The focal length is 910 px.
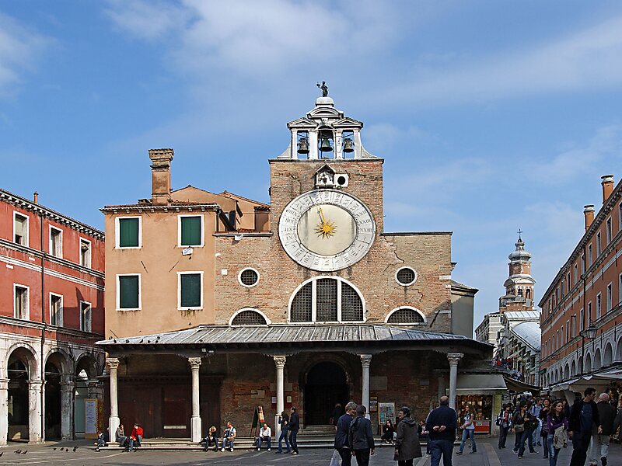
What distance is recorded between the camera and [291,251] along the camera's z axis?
34.8m

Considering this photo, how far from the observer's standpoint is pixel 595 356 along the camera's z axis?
40.8 m

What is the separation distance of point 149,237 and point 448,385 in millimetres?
12603

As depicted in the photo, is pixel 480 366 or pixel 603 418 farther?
pixel 480 366

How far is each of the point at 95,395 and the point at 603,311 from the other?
22.1 m

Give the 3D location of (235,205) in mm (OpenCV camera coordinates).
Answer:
(-3606, -1313, 43312)

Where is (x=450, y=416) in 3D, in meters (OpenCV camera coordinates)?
(2.51, 3.30, 16.34)

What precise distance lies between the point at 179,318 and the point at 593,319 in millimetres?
19283

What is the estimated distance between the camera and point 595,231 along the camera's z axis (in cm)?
4047

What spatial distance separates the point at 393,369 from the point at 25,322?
15.1 m

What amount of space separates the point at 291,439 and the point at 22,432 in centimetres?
1654

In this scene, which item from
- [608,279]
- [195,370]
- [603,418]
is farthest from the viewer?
[608,279]

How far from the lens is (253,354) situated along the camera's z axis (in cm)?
3378

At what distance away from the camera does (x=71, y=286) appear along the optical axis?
137 ft

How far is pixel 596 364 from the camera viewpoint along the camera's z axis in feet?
133

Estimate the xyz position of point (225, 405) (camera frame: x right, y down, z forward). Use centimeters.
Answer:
(-314, 636, 3362)

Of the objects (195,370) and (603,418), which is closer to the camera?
(603,418)

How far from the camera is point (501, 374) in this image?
3366 centimetres

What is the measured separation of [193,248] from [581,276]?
21.0 metres

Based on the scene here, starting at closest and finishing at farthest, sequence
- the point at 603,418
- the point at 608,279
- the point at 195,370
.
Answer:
the point at 603,418 → the point at 195,370 → the point at 608,279

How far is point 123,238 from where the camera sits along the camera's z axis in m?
35.3

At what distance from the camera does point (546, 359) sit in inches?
2820

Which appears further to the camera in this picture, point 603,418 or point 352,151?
point 352,151
